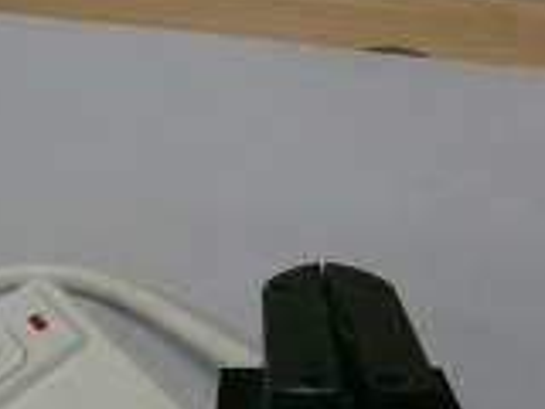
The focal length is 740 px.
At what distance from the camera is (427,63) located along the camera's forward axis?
0.299m

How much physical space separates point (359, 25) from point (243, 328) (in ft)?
0.679

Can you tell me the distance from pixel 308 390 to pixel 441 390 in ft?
0.051

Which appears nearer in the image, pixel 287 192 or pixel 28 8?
pixel 287 192

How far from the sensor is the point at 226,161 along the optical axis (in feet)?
0.884

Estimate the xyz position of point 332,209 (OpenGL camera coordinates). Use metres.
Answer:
(0.019, -0.002, -0.243)

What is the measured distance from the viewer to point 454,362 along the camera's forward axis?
19.3cm

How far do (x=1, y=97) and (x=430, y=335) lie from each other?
221mm

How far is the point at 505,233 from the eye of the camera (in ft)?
0.739

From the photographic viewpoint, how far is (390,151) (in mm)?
261

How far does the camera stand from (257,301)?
0.218 metres

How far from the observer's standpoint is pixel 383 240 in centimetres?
23.0

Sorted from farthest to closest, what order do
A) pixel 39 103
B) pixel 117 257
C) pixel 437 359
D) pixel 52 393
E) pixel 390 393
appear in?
pixel 39 103
pixel 117 257
pixel 437 359
pixel 52 393
pixel 390 393

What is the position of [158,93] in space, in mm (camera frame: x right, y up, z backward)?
(-47, 45, -310)

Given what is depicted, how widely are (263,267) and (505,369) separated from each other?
78 mm

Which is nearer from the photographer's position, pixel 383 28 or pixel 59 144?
pixel 59 144

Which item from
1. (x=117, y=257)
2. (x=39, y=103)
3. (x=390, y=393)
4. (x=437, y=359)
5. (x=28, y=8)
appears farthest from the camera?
(x=28, y=8)

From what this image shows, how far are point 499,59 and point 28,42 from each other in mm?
218

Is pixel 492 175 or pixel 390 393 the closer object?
pixel 390 393

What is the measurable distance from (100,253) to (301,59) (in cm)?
12.5

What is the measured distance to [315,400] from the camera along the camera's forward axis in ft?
0.254

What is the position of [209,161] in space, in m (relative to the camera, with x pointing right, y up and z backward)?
(-0.023, 0.015, -0.271)

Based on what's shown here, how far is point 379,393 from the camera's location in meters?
0.076
